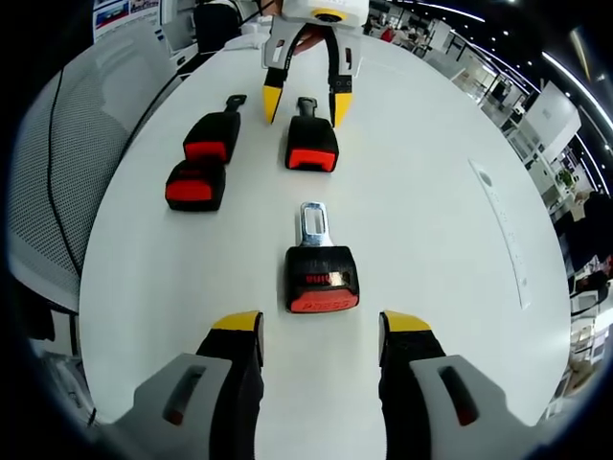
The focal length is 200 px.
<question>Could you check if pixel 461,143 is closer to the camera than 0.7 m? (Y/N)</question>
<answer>Y.</answer>
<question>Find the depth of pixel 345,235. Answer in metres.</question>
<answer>0.177 m.</answer>
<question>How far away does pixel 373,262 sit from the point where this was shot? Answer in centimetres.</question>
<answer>17.0 cm.</answer>
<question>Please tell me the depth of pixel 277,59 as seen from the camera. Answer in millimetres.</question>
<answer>161 mm.</answer>
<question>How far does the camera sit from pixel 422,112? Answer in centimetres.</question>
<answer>33.7 cm.</answer>
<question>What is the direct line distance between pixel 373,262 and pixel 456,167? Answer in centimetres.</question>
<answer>26.1 cm.</answer>
